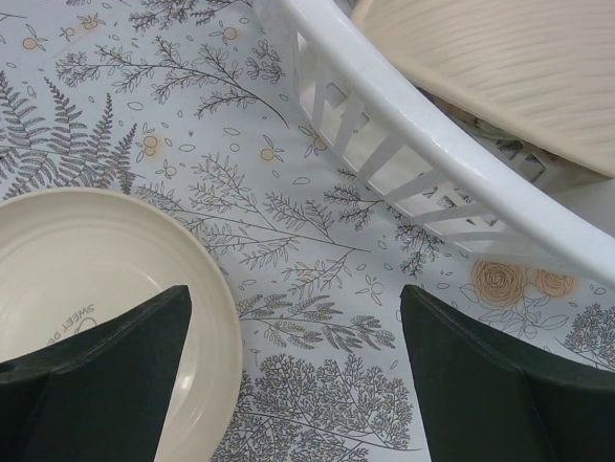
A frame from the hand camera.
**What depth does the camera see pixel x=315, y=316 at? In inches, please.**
10.6

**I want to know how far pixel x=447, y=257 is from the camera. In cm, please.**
28.1

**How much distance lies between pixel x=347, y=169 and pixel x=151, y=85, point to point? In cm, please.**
14.4

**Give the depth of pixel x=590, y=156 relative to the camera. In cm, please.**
22.3

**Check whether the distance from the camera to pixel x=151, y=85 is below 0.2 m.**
No

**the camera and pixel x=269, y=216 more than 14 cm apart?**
Yes

